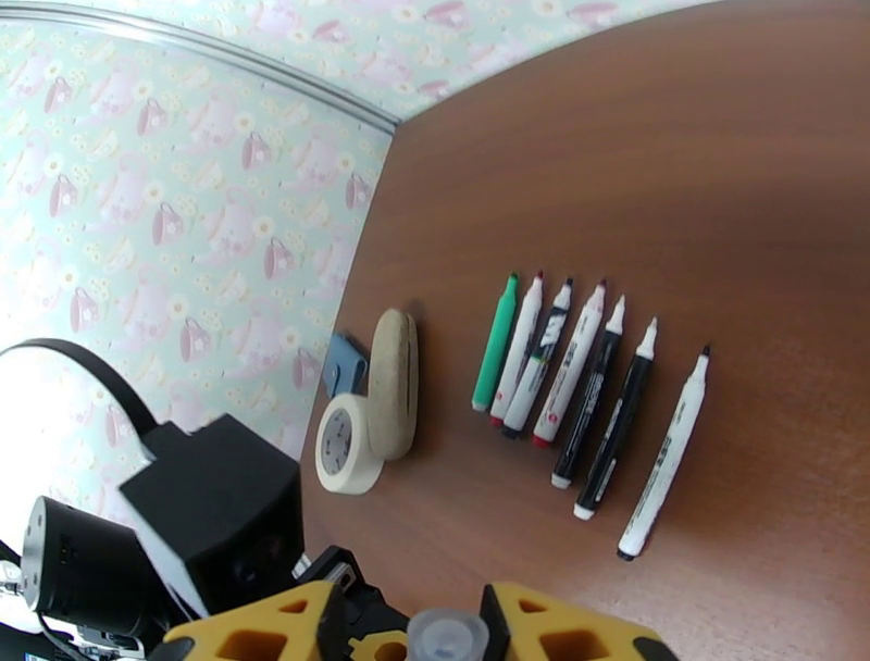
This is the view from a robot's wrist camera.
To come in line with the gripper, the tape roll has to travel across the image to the right.
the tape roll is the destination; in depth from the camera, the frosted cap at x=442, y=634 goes farther
